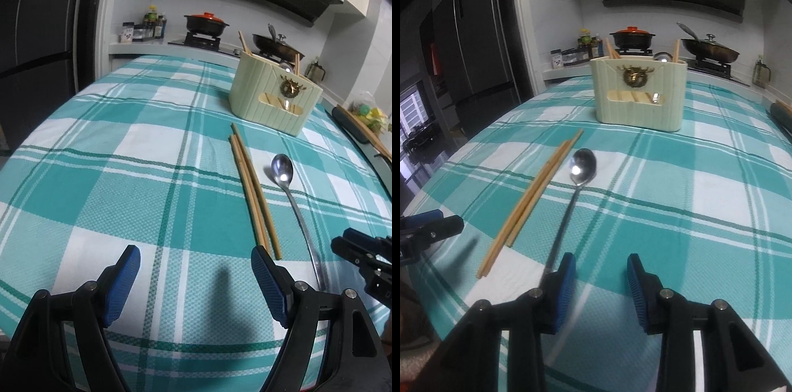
> Measure the straight-line distance from the spot at pixel (534, 117) to the metal spoon at (584, 168). Reply in plain English.
28.5 cm or so.
> Measure the straight-line distance from the cream utensil holder at (638, 90) to the spot at pixel (635, 313). Reply in plain English.
29.2 cm or so.
> Measure the straight-line distance from the spot at pixel (552, 140) to the spot at pixel (460, 192). Reply in plain English.
17.9 cm or so.
> Measure the straight-line distance from the spot at pixel (667, 59) to the spot at pixel (638, 75). Reply in plain English.
12.6 cm or so.
> What depth would a depth sensor at the camera report for the cream utensil holder at (638, 90)? Reply in plain English.
The camera is 25.5 cm from the cream utensil holder at (638, 90).
> Could you estimate how far the metal spoon at (584, 168) is from the camera? Reply in plain English.
Its depth is about 20.9 cm.
> Checking: how far is the spot at pixel (667, 59) from my camera right now? Reply in plain English.
Estimated at 27.5 cm.
> Please identify which of the spot at pixel (635, 313) and the spot at pixel (460, 192) is nearest the camera. Reply in plain English.
the spot at pixel (635, 313)
